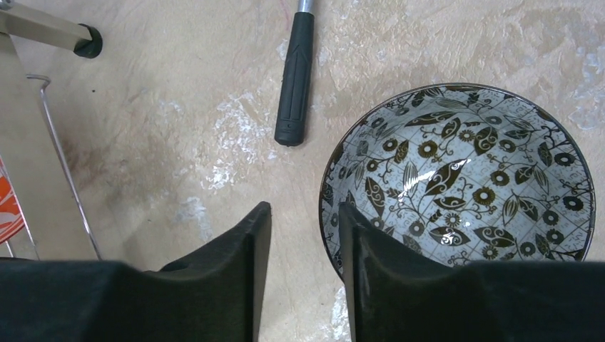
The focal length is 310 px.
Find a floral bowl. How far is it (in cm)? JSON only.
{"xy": [456, 165], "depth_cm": 17.7}
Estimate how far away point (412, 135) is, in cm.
17.4
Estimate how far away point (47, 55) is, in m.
0.240
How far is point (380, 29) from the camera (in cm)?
18.9
